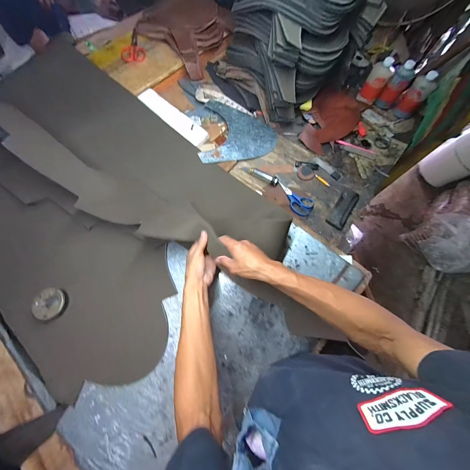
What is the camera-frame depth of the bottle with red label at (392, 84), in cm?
80.3
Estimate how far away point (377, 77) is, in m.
0.778
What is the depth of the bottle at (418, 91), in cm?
79.0
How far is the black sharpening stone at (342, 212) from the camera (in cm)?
67.6
